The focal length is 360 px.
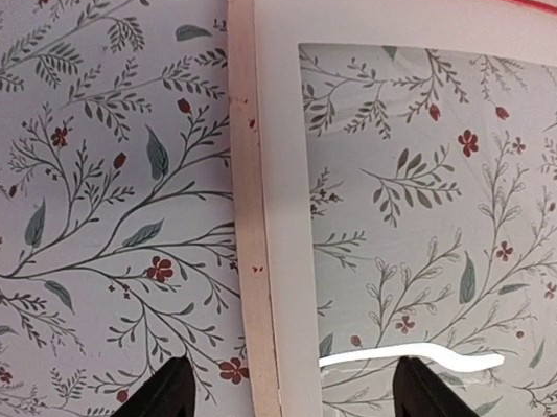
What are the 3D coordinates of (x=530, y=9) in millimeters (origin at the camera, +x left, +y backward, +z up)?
(-201, -204, 158)

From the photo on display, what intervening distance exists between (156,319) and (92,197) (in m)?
0.083

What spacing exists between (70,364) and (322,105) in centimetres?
23.4

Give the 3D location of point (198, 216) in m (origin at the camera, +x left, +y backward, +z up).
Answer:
(0.046, -0.200, -0.005)

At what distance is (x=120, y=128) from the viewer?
197 millimetres

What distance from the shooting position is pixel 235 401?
20.1 centimetres

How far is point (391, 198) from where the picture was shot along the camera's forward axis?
0.672 feet

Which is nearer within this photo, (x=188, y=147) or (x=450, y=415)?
(x=450, y=415)

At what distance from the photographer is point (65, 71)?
194 mm

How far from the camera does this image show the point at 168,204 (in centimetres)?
19.9

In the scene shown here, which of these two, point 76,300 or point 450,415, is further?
point 76,300

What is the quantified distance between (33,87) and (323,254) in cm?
22.0

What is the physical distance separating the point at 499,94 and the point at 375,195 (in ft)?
0.399

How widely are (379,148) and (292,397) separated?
6.42 inches

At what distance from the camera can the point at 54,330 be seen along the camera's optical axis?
19.5 centimetres

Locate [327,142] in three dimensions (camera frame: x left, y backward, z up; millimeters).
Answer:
(-28, -203, 38)

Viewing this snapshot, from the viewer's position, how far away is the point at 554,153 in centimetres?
21.1

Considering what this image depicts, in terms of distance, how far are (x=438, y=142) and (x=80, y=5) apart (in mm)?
259

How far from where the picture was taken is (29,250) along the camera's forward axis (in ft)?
0.638

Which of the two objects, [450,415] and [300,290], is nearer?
[450,415]

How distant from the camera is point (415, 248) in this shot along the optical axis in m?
0.206
